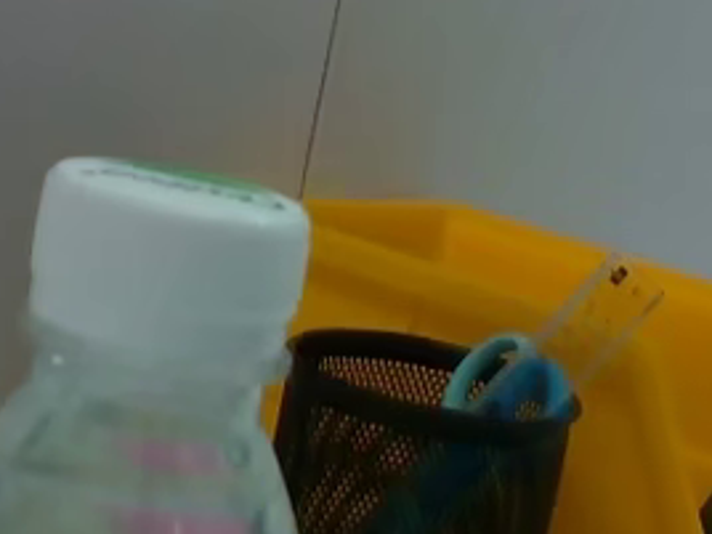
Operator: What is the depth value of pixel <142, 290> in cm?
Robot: 17.2 cm
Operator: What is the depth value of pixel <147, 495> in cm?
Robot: 18.1 cm
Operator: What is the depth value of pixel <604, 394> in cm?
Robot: 47.3 cm
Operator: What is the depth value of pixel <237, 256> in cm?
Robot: 17.5 cm
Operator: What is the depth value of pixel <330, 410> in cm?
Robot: 42.1 cm
